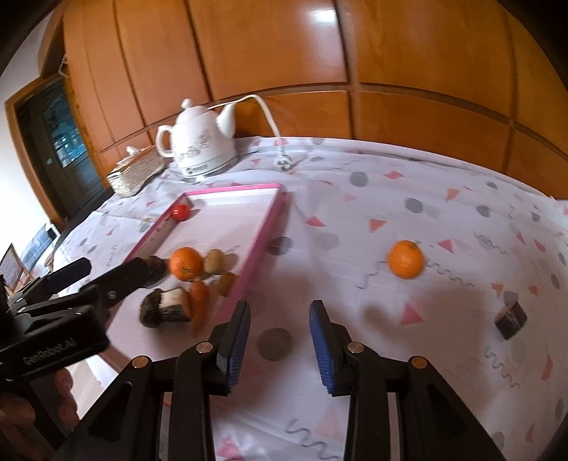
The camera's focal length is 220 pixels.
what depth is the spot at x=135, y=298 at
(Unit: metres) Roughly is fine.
0.24 m.
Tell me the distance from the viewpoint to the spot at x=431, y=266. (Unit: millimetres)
207 mm.
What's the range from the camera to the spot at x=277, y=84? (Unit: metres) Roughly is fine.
0.41 m.
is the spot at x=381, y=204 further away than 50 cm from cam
No.
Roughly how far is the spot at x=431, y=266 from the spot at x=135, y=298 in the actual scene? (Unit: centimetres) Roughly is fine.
37 cm.
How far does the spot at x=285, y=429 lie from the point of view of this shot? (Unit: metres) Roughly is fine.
0.12 m.
